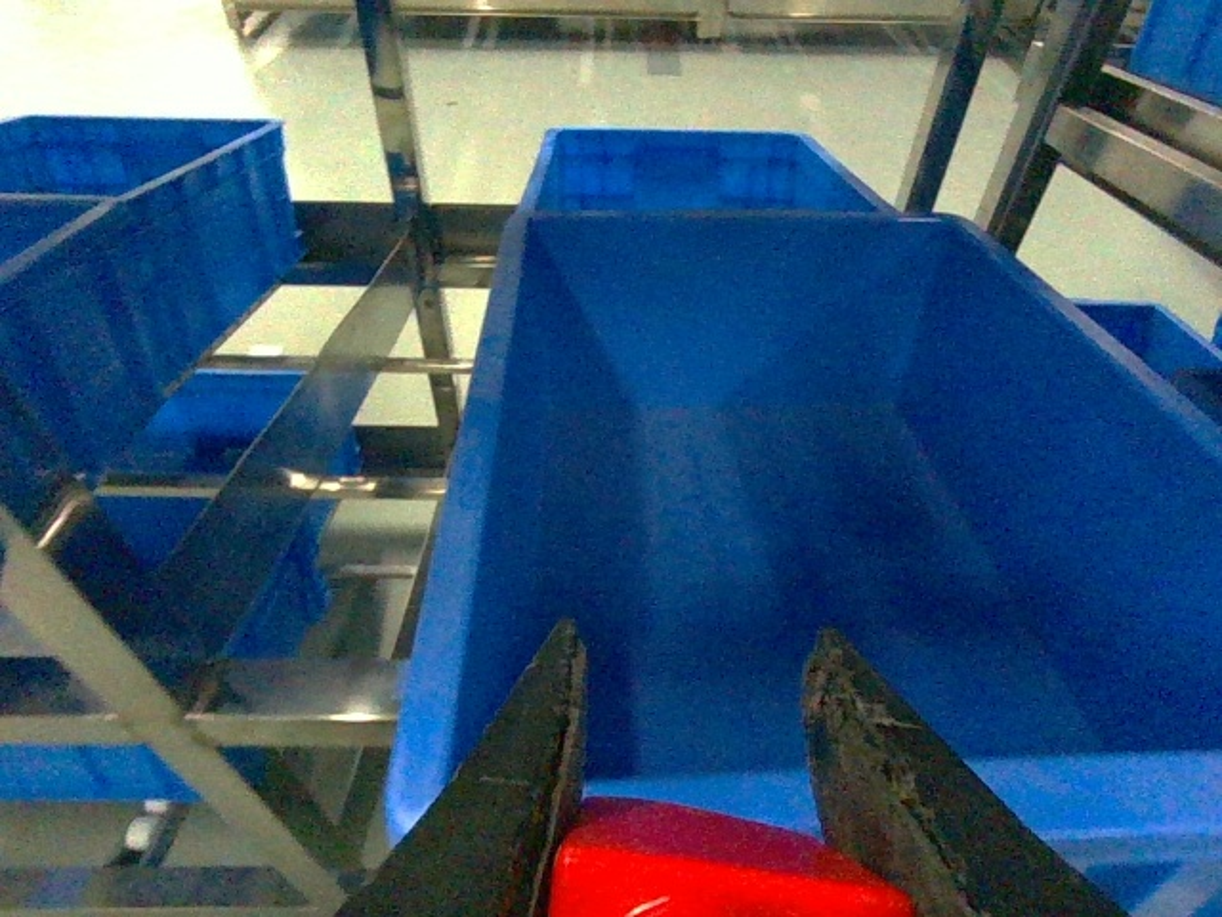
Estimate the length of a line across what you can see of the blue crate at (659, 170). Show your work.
Actual size ≈ 32.8 cm
Endpoints: (535, 170), (844, 170)
Size in pixels = 844 − 535 = 309 px
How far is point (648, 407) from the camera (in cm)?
67.0
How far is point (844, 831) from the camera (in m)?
0.084
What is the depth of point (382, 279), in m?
0.838
